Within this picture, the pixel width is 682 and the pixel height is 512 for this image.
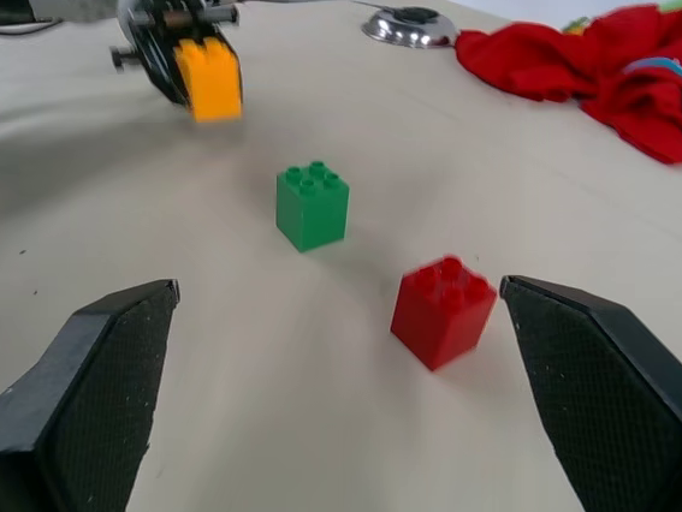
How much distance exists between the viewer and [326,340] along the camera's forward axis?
22.9 centimetres

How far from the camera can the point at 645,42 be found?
1.691 feet

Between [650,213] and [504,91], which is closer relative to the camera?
[650,213]

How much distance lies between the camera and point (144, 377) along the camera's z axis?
0.266ft

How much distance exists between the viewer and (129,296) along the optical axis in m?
0.082

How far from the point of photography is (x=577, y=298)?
0.081m

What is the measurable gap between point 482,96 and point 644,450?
19.45 inches

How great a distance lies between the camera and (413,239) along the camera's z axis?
0.972 feet

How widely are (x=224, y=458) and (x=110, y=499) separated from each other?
0.122m

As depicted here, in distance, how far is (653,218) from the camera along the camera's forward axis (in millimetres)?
338

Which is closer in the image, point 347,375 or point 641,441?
point 641,441

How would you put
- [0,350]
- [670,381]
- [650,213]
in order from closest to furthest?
[670,381], [0,350], [650,213]

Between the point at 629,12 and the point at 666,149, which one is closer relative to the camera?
the point at 666,149

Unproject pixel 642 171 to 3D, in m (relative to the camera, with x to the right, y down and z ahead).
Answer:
(0.247, -0.069, 0.395)

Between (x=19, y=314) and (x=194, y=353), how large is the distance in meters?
0.093

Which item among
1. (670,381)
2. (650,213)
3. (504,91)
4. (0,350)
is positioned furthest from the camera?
(504,91)

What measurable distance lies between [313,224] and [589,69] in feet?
1.394

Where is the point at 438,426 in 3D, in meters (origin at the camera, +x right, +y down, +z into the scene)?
(0.040, 0.070, 0.198)

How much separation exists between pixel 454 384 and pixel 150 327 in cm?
16.2

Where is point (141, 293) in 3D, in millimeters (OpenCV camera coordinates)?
(-36, 7, 84)

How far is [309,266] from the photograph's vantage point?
0.887 ft

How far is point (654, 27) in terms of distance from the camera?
0.518 meters

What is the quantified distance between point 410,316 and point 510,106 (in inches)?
13.85
